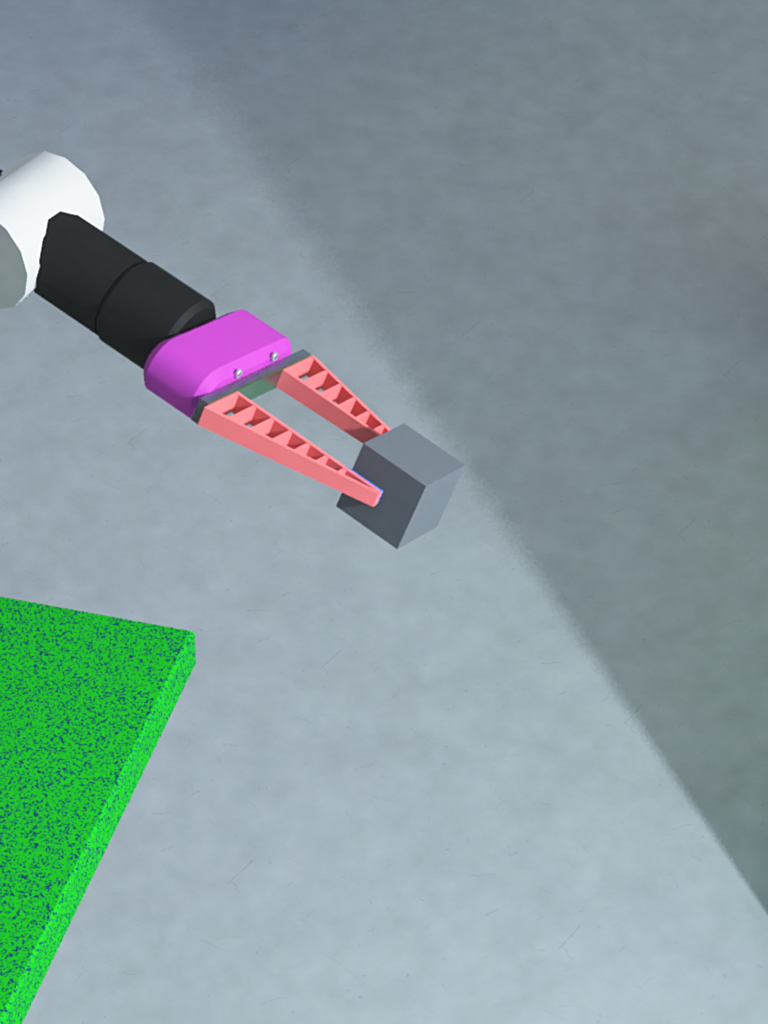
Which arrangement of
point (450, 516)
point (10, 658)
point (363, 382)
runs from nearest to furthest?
point (10, 658)
point (450, 516)
point (363, 382)

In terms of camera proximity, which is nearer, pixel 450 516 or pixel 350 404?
pixel 350 404

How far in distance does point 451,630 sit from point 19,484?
0.58 m

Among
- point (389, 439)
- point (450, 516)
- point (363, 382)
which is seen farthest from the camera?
point (363, 382)

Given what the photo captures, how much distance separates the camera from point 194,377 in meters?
1.35

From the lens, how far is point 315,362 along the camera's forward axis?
4.675 ft

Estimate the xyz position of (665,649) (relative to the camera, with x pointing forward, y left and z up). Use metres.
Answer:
(3.123, -0.319, -0.156)

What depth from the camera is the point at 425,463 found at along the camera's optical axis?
1349mm

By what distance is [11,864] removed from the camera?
5.162 ft

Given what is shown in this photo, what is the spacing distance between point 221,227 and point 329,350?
337 millimetres

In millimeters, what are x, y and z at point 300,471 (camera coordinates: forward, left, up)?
(1346, 41, 20)

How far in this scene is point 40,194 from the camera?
4.636 ft

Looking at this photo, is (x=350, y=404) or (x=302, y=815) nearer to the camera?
(x=350, y=404)

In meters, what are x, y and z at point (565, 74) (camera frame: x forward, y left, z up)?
(4.181, -0.276, 0.664)

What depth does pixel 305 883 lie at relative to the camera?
9.265 ft

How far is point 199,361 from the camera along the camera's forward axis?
1.36 metres

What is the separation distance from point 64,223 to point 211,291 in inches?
90.18

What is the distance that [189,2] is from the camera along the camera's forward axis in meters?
4.35

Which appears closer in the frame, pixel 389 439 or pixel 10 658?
pixel 389 439

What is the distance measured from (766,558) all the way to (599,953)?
67.8 cm

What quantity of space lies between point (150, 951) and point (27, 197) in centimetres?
146.7

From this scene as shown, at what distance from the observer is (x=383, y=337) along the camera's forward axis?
3.61 meters

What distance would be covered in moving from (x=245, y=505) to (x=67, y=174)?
1.90 metres
